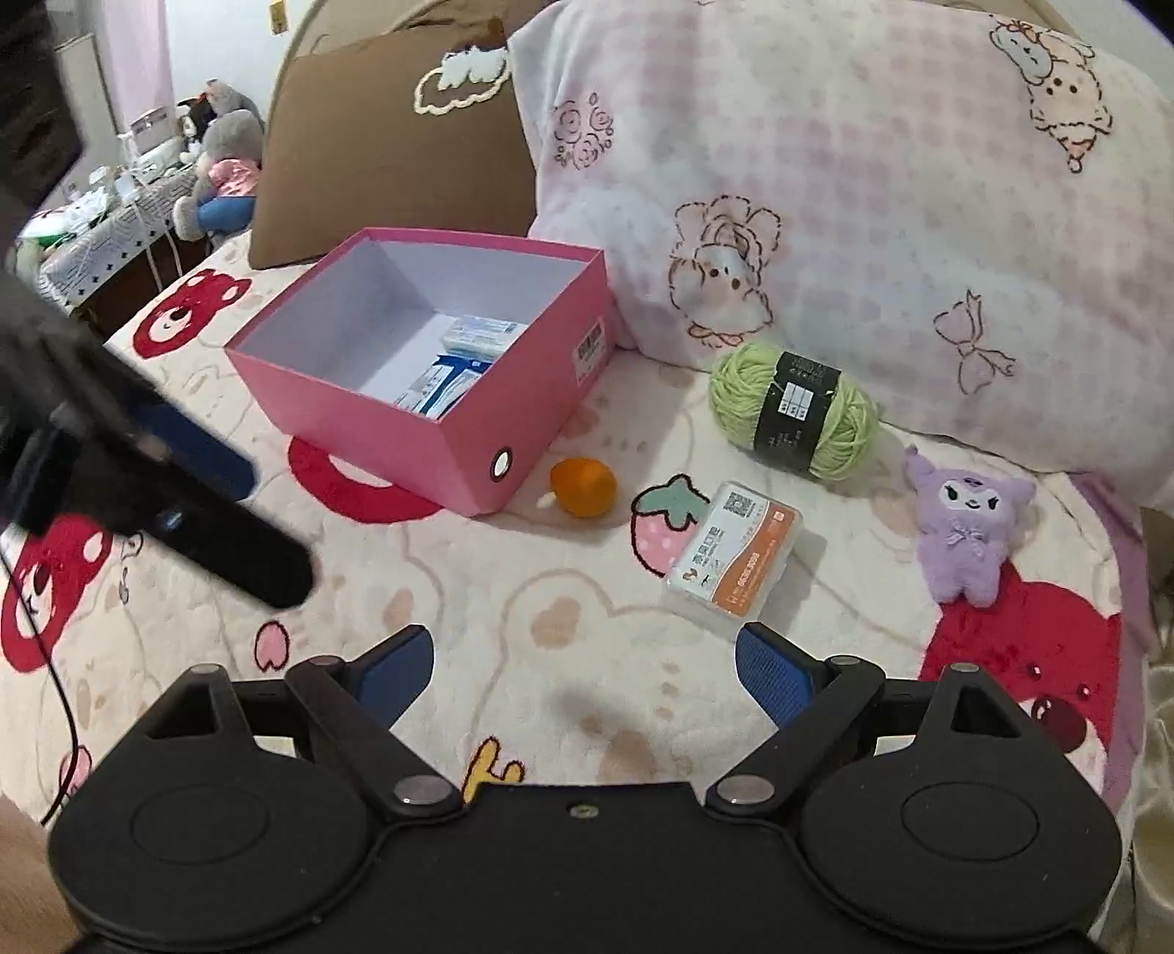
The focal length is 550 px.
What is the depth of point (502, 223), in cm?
56.4
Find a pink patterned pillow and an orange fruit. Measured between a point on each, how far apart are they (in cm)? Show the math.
Pink patterned pillow: pixel (881, 184), depth ≈ 31.2 cm
Orange fruit: pixel (584, 486), depth ≈ 35.8 cm
Offset across the image ≈ 32.0 cm
Depth offset = 35.8 - 31.2 = 4.6 cm
Distance = √(offset across the image² + depth offset²) = √(32.0² + 4.6²) = 32.3 cm
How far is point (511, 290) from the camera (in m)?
0.47
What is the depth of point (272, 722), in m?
0.08
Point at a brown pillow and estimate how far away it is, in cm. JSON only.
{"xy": [397, 140], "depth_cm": 54.0}
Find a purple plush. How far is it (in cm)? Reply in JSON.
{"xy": [962, 522], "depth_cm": 29.5}
